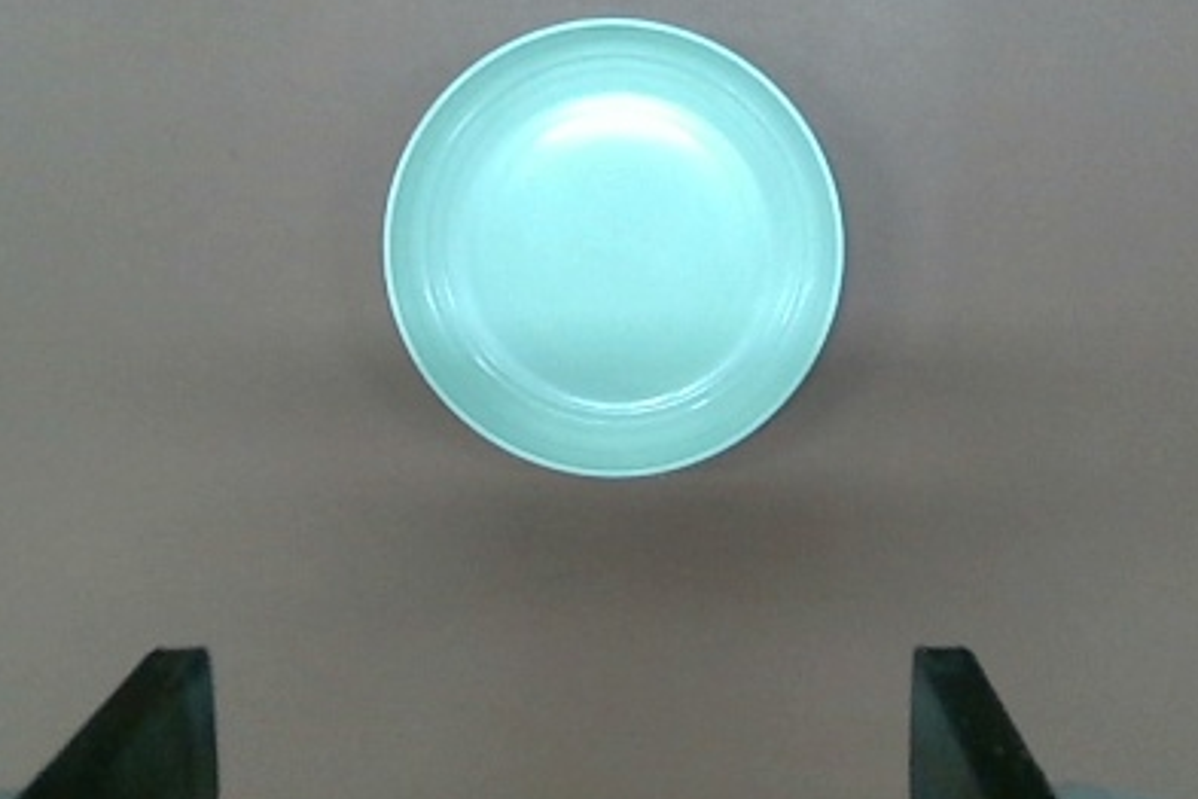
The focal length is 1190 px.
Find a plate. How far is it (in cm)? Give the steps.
Pixel: (614, 205)
Edges: (385, 247), (842, 247)
Apparent span = 842 - 385 = 457 px
Actual span ≈ 19.7 cm
Distance = focal length * actual span / apparent span = 1190 * 19.7 / 457 = 51.3 cm
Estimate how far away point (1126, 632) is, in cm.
53.9
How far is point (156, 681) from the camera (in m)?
0.14
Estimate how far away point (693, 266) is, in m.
0.53
